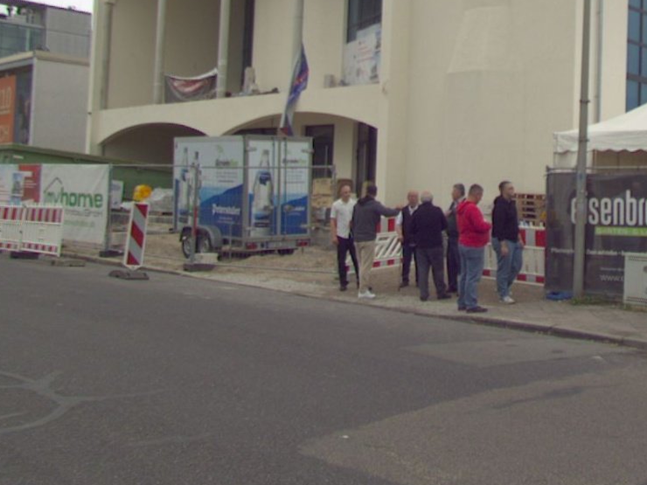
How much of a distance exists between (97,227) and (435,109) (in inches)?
348

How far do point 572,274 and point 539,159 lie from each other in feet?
26.1

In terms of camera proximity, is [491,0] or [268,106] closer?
[491,0]

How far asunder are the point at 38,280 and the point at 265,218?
5.27m

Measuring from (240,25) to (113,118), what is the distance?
8205 millimetres

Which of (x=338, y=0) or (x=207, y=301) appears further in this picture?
(x=338, y=0)

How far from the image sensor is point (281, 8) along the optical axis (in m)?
30.2

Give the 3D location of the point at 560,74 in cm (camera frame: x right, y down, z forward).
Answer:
(556, -380, 1974)

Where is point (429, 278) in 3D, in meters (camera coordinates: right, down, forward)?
(1.65, 0.53, 13.37)

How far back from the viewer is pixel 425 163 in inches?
912

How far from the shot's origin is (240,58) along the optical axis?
134 feet

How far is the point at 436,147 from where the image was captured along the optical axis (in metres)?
22.8

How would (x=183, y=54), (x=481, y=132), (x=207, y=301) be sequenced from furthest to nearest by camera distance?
(x=183, y=54)
(x=481, y=132)
(x=207, y=301)

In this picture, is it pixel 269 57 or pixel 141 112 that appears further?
pixel 141 112

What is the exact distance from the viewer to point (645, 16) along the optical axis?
21559 millimetres

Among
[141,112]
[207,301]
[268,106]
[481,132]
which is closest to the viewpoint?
[207,301]

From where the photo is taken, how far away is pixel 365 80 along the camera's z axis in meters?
26.5

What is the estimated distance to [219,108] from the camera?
29963mm

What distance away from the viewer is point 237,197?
18327 mm

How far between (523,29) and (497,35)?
650 mm

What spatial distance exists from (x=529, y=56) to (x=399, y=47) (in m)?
4.21

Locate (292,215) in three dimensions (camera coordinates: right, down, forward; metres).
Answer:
(-0.62, -0.56, 18.85)

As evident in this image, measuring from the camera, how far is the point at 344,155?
27.5m
